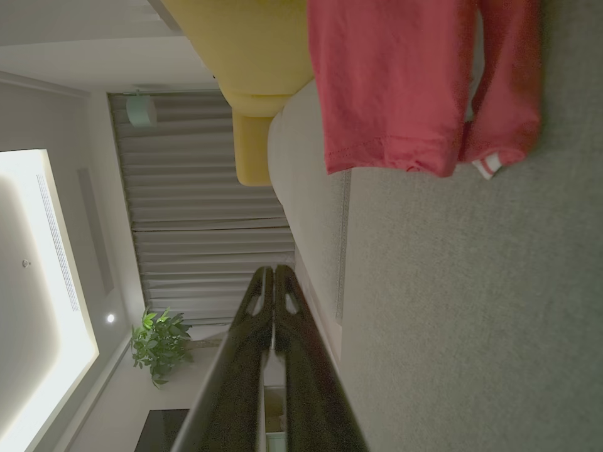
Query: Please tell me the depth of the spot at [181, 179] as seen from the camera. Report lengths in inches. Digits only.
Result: 139.3
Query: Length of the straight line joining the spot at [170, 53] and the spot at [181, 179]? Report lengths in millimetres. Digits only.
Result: 1854
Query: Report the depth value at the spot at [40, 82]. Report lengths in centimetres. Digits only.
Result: 234.3
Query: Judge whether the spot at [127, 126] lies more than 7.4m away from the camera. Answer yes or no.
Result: No.
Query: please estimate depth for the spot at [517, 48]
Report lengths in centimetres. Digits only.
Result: 12.8
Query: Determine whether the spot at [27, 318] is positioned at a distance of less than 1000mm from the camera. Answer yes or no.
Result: No.
